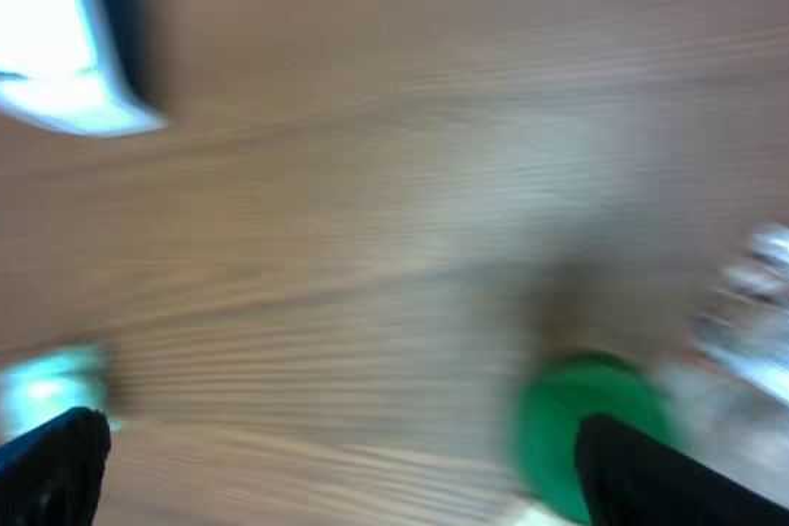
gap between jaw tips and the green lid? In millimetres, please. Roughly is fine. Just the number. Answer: 140
